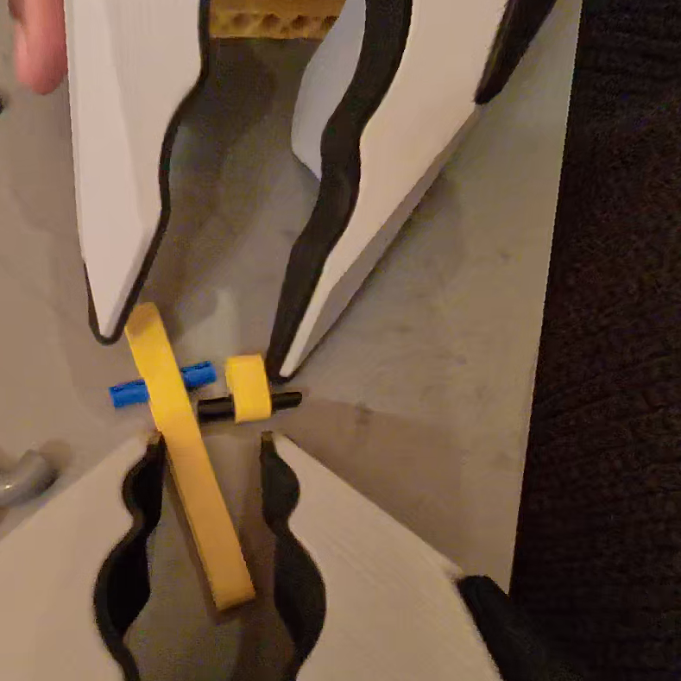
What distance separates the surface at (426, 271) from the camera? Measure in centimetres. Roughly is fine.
about 19 cm
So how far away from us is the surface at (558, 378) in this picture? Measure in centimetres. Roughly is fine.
about 18 cm
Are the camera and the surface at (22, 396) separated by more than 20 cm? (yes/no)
no
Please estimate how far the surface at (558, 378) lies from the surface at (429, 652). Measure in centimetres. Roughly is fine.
about 11 cm
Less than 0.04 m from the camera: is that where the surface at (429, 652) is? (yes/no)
no
